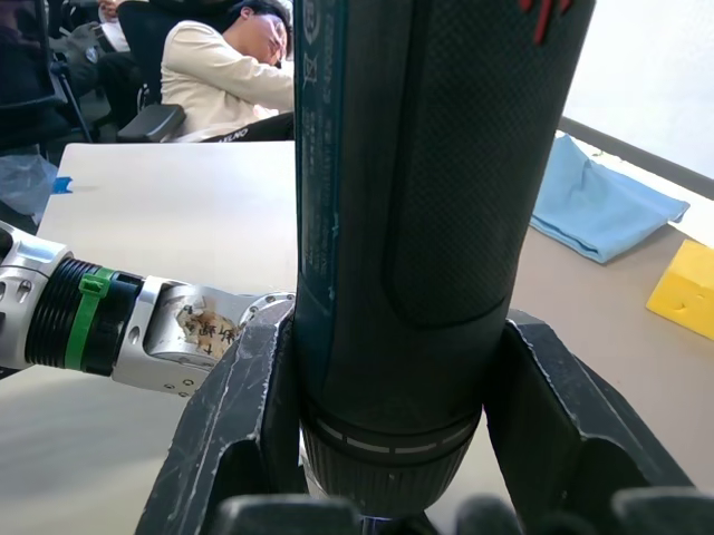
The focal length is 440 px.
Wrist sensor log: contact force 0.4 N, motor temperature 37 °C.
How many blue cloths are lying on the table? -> There is one blue cloth on the table.
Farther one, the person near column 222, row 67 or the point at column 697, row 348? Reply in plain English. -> The more distant is the person near column 222, row 67.
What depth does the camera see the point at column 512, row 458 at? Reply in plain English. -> I'd say 7.4 centimeters.
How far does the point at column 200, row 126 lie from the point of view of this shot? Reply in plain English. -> Roughly 103.1 centimeters.
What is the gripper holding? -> A dark cylindrical power tool
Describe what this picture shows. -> A gripper holds a dark cordless tool above a light-coloured table with a blue cloth and a yellow block on it, while another robot arm reaches in from the left and a person in a cream top leans over in the background.
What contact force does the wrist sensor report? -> The contact force is 0.4 N.
